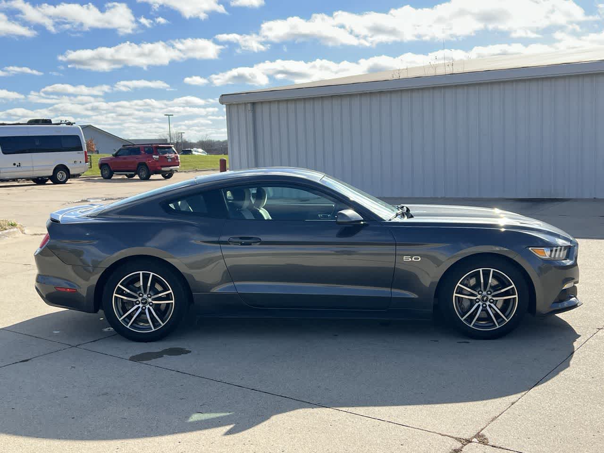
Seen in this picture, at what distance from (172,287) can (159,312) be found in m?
0.26

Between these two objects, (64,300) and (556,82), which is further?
(556,82)

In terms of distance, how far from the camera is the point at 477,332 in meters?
5.10

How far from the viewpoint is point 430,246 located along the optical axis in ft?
16.6

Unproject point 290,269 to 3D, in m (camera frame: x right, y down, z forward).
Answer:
(-0.09, 0.35, 5.15)

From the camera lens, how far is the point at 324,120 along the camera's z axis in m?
18.2

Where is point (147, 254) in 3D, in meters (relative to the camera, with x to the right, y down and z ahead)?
(-1.26, 0.23, 5.24)

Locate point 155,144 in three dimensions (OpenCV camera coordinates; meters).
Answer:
(-7.38, -4.11, 32.09)

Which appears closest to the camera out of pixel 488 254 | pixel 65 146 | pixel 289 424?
pixel 289 424

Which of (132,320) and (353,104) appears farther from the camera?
(353,104)

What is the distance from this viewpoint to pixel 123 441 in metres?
3.52

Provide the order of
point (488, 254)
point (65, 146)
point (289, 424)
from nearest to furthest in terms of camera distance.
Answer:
point (289, 424) → point (488, 254) → point (65, 146)

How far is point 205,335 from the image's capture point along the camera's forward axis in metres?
5.52

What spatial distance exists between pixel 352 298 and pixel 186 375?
144cm

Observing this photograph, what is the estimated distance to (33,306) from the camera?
21.9 ft

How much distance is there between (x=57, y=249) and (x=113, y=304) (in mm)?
685

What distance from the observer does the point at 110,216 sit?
5.43 metres

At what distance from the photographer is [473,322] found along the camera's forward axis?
5102 mm

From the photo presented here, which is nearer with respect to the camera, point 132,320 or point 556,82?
point 132,320

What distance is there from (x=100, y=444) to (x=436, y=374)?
2231 millimetres

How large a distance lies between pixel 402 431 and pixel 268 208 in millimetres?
2346

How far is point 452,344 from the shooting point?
507cm

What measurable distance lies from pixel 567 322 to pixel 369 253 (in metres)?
1.92
